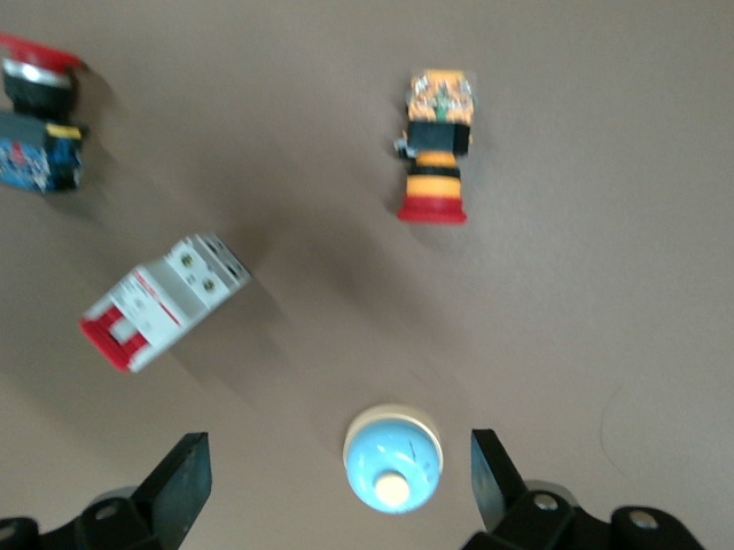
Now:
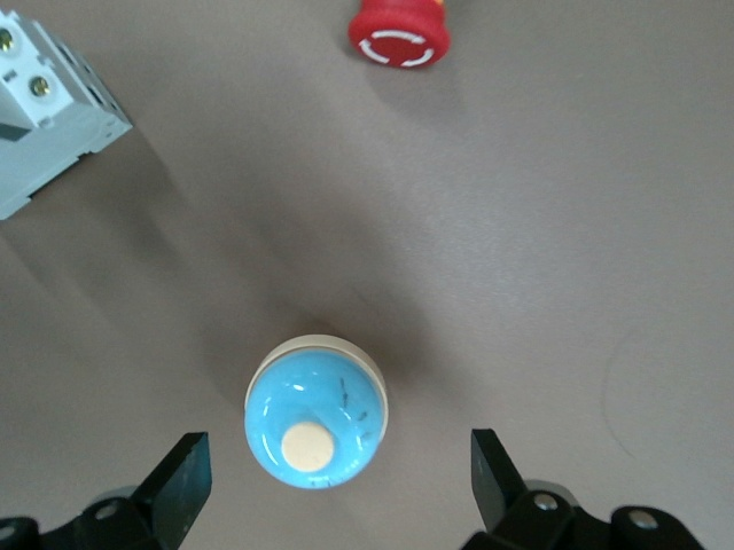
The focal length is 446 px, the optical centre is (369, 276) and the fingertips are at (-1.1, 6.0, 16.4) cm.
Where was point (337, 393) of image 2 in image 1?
[408, 452]
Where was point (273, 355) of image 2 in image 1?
[360, 422]
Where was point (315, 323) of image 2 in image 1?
[387, 396]
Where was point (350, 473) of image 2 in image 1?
[421, 503]
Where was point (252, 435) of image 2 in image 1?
[354, 481]
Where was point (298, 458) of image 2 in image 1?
[386, 496]
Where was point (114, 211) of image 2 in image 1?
[243, 333]
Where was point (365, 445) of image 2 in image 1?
[429, 484]
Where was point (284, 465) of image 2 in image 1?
[377, 500]
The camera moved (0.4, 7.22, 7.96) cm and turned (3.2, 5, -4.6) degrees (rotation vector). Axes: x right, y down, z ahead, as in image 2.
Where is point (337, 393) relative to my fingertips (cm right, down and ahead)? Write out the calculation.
Match in image 1: (408, 452)
Lens distortion: small
Corrected for the turn = (408, 452) rotated by (-3.2, -5, 4.6) degrees = (354, 482)
Disparity in y = 482 - 393 = 89 px
Pixels from centre = 482 - 276 = 206 px
Depth = (focal length * move down - pixels from centre * move ahead) / disparity = (446 * 7.22 - 206 * 7.96) / 89 = (3220.12 - 1639.76) / 89 = 1580.36 / 89 = 17.8 cm
Right of the camera = (x - centre x) * depth / focal length = (337 - 369) * 17.8 / 446 = -1.3 cm
Down from the camera = (y - centre y) * depth / focal length = (393 - 276) * 17.8 / 446 = 4.7 cm
From the fingertips = (right, down, depth) - fingertips = (-1.3, 4.7, 17.8) - (-1.1, 6.0, 16.4) = (-0.2, -1.3, 1.4) cm
Between the fingers? no
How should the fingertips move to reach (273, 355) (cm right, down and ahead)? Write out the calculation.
Match in image 1: (360, 422)
Lens distortion: small
Corrected for the turn = (360, 422) rotated by (-3.2, -5, 4.6) degrees = (307, 448)
Disparity in y = 448 - 355 = 93 px
Pixels from centre = 448 - 276 = 172 px
Depth = (focal length * move down - pixels from centre * move ahead) / disparity = (446 * 7.22 - 172 * 7.96) / 93 = (3220.12 - 1369.12) / 93 = 1851 / 93 = 19.9 cm
Right of the camera = (x - centre x) * depth / focal length = (273 - 369) * 19.9 / 446 = -4.3 cm
Down from the camera = (y - centre y) * depth / focal length = (355 - 276) * 19.9 / 446 = 3.5 cm
From the fingertips = (right, down, depth) - fingertips = (-4.3, 3.5, 19.9) - (-1.1, 6.0, 16.4) = (-3.2, -2.5, 3.5) cm
Between the fingers? no
